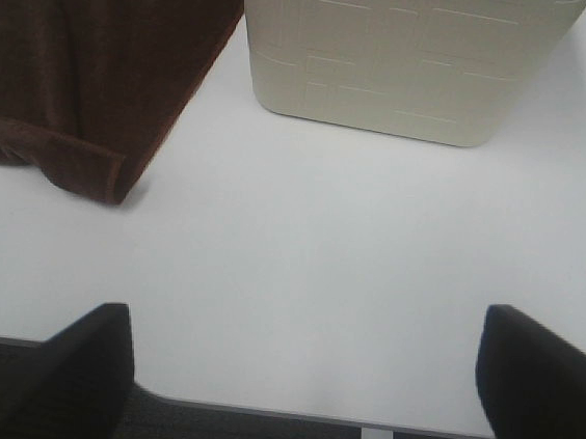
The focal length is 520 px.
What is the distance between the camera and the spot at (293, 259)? 39.0 centimetres
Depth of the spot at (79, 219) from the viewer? 39.6 centimetres
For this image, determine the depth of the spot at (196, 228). 39.8 centimetres
